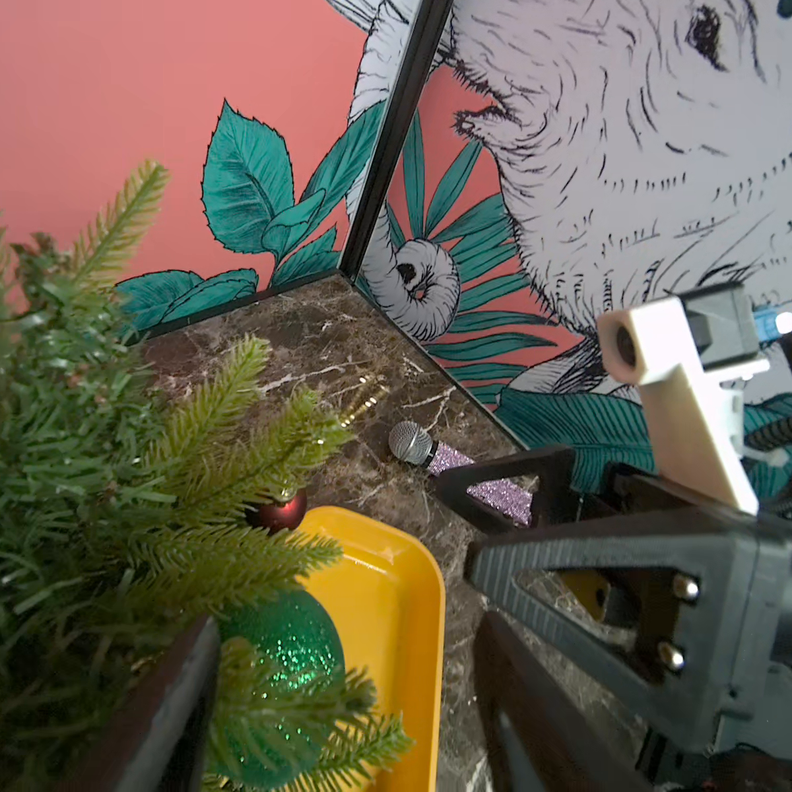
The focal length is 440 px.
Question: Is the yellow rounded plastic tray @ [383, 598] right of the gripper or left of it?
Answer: right

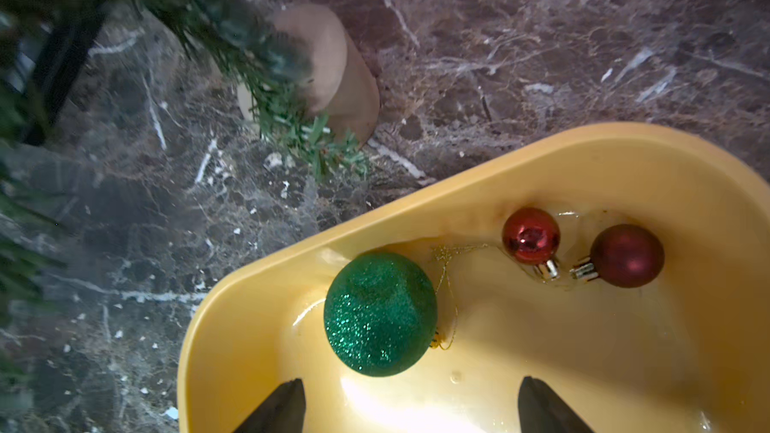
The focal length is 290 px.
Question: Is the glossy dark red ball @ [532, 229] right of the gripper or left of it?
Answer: right

